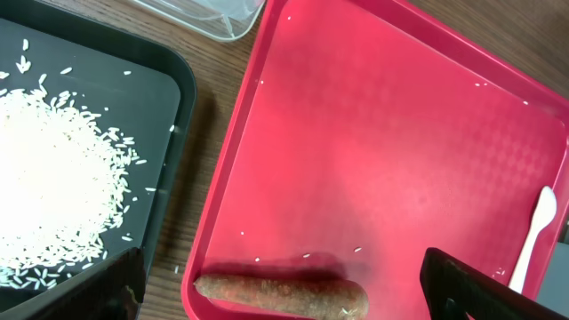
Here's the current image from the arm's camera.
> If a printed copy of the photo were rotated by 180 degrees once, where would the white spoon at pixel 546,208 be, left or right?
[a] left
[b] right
[a] left
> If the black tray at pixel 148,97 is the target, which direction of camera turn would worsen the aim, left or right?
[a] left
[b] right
[b] right
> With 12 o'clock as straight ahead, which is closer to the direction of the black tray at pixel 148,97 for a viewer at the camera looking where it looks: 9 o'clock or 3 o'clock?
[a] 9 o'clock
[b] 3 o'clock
[a] 9 o'clock
